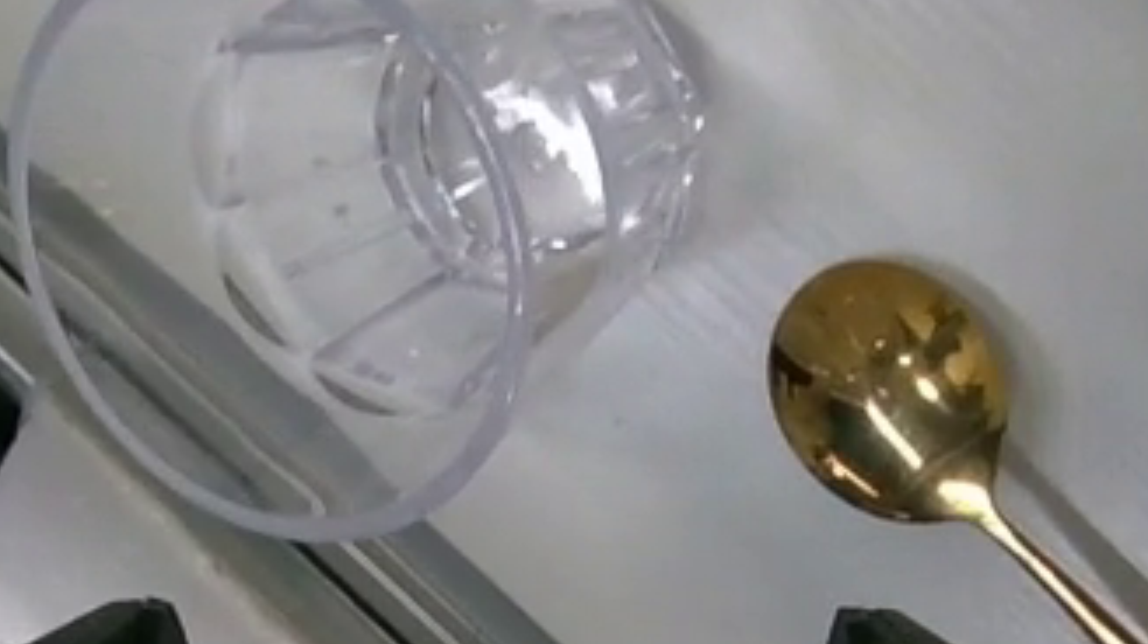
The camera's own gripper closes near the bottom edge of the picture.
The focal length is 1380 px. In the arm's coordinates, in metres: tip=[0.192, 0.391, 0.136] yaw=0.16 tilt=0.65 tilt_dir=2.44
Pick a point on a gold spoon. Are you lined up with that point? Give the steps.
Gold spoon: pixel (890, 400)
Spot straight below the gripper: (816, 348)
Gap right in the image: about 0.014 m
Gap up in the image: about -0.007 m
Image right, in the arm's axes = (cos(yaw), sin(yaw)) = (cos(0.16), sin(0.16)) = (0.987, 0.159)
Image up, in the arm's axes = (-sin(yaw), cos(yaw)) = (-0.159, 0.987)
Move = gap right * image right + gap up * image up = 0.014 * (0.987, 0.159) + (-0.007) * (-0.159, 0.987) = (0.015, -0.005) m
Target = tip + move = (0.192, 0.391) + (0.015, -0.005) = (0.207, 0.386) m
Length of the move = sqrt(0.015^2 + (-0.005)^2) = 0.016 m
Lined up (within 0.02 m)? 0.016 < 0.02, so yes
